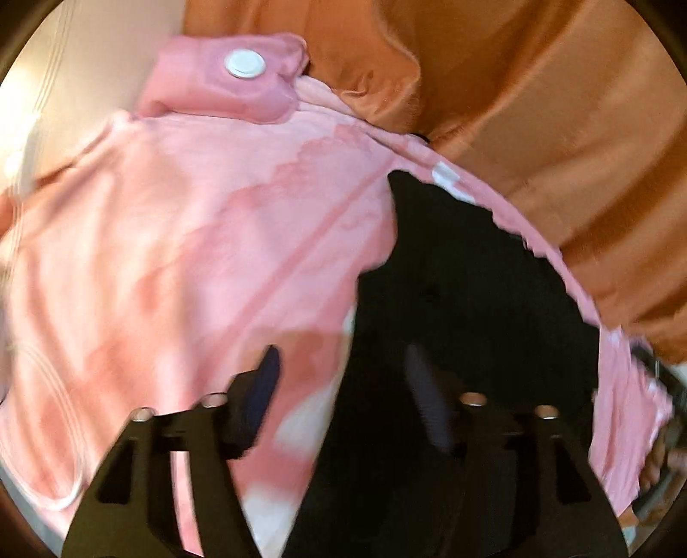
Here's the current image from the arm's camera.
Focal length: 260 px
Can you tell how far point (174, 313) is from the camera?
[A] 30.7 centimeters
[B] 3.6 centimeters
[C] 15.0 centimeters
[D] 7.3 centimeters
C
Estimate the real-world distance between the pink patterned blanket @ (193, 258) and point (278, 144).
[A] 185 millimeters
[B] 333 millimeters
A
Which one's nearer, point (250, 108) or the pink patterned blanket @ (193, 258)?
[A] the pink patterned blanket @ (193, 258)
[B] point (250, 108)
A
